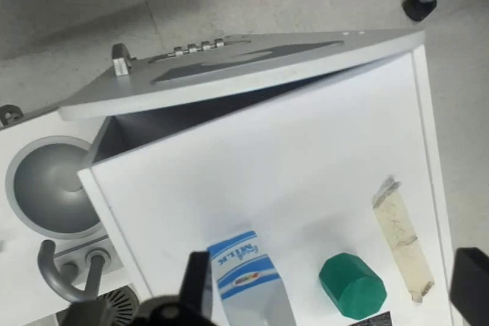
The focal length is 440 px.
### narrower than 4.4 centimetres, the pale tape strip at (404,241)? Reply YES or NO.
YES

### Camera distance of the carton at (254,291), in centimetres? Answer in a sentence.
From the viewpoint of this photo, the carton at (254,291) is 26.9 centimetres away.

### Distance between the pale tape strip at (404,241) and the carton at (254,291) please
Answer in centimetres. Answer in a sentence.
The direct distance between the pale tape strip at (404,241) and the carton at (254,291) works out to 17.1 centimetres.

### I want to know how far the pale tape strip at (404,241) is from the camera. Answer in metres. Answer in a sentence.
Relative to the camera, the pale tape strip at (404,241) sits at a depth of 0.379 metres.

